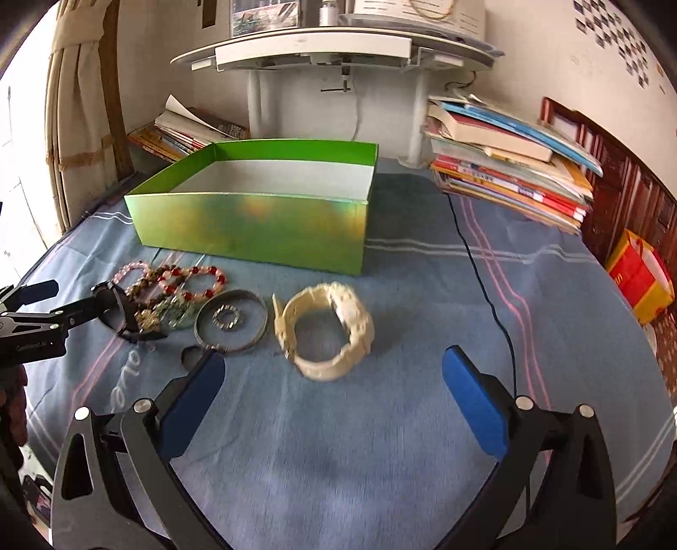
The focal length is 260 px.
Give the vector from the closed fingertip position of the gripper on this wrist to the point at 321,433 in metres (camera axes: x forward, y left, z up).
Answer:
(0.003, 0.009, -0.056)

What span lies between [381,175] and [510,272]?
10.29 inches

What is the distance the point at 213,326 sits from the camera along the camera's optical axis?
18.6cm

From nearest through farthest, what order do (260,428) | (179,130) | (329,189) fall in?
1. (260,428)
2. (329,189)
3. (179,130)

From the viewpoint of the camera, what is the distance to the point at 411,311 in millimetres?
204

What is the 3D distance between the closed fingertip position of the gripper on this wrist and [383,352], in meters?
0.060

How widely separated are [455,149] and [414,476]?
37.7 centimetres

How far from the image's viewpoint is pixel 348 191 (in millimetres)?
328

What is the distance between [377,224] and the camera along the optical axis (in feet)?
0.983

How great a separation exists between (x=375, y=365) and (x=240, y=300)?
0.121m

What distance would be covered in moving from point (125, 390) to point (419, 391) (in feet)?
0.699

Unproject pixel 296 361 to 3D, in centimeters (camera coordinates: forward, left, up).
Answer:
(14.8, 2.3, -5.1)

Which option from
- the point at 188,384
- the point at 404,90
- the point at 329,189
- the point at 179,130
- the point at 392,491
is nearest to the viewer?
the point at 188,384

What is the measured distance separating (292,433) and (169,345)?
0.117m

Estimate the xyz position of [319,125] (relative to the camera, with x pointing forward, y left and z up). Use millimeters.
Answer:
(531, 36, 347)

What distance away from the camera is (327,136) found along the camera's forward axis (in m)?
0.547

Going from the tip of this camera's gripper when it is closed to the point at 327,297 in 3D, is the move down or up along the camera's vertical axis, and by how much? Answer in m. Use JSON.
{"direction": "up", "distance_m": 0.021}

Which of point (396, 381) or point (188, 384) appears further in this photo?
point (396, 381)

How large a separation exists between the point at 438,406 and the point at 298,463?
93 mm

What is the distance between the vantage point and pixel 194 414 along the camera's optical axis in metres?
0.072

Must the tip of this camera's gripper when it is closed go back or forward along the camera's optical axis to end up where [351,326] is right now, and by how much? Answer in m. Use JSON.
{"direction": "forward", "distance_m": 0.023}

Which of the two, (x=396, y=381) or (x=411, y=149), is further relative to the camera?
(x=411, y=149)

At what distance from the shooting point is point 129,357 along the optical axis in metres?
0.154

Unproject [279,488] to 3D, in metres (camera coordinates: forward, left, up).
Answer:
(0.104, 0.030, -0.116)

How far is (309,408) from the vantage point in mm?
144

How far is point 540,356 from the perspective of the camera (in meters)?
0.162

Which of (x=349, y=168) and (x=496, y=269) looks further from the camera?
(x=349, y=168)
